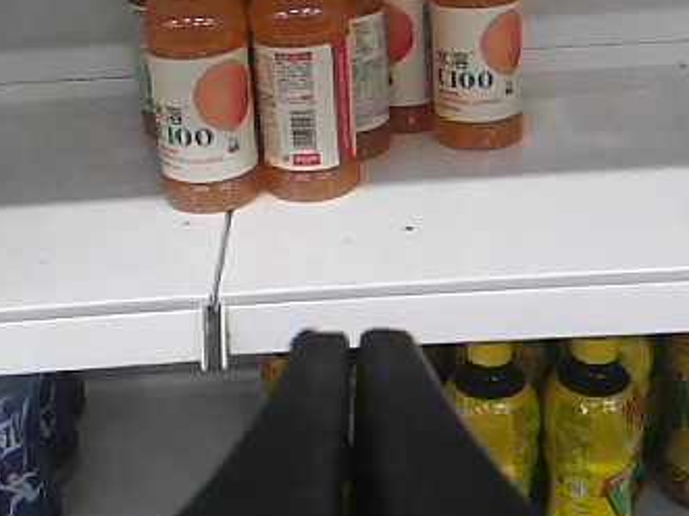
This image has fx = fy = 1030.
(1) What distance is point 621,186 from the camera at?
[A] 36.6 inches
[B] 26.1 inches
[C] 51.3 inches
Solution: [B]
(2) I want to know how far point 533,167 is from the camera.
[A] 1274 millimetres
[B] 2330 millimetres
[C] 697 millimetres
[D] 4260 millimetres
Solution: [C]
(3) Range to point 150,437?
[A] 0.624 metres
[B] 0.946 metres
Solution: [B]
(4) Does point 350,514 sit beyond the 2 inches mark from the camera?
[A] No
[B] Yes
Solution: [B]
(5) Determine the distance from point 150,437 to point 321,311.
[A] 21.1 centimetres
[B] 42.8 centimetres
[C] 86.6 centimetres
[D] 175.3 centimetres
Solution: [B]
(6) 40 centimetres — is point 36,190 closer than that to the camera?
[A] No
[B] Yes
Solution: [A]
